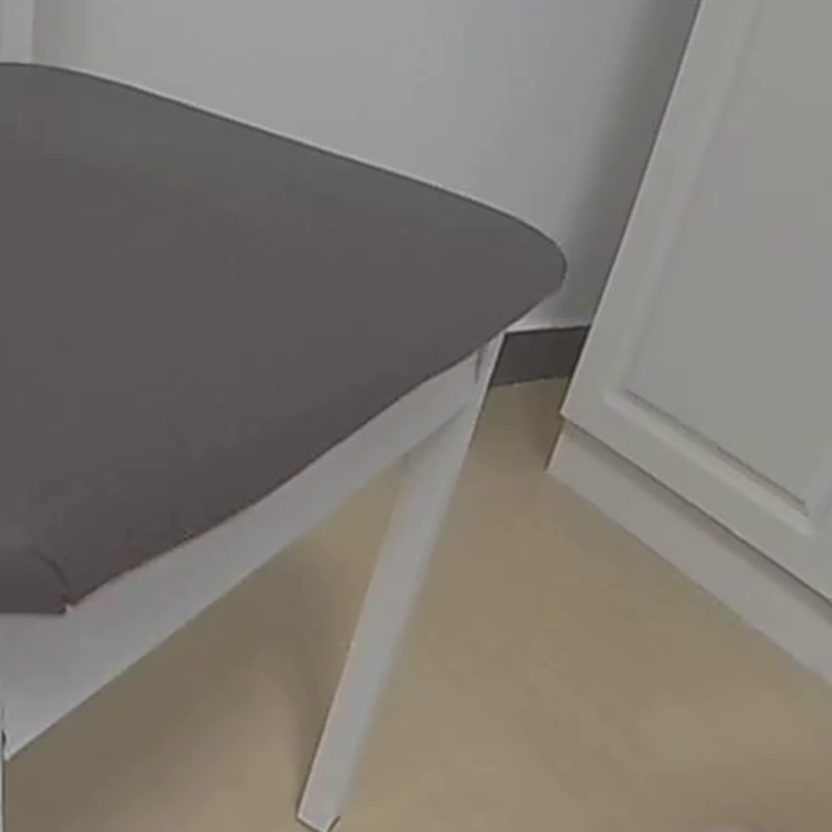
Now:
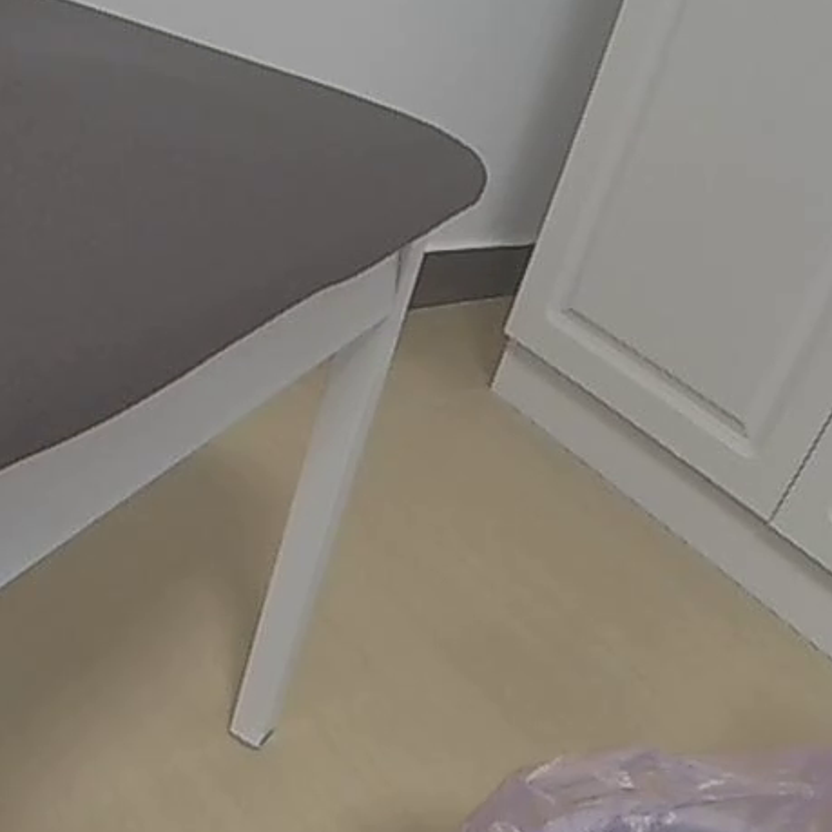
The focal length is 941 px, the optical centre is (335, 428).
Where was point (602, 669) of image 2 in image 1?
[669, 753]
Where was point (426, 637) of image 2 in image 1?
[493, 721]
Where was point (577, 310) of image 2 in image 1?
[634, 392]
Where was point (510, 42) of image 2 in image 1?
[562, 126]
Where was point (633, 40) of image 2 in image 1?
[687, 123]
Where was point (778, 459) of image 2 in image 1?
out of view
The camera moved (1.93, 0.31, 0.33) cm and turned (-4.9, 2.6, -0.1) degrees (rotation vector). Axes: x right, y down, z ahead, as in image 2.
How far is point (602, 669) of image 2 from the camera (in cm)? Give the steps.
Match in image 1: (669, 753)
Lens distortion: too large to triangulate
Depth by eye ≈ 81.0 cm
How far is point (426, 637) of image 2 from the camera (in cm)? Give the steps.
Match in image 1: (493, 721)
Lens distortion: too large to triangulate
Depth by eye ≈ 79.3 cm
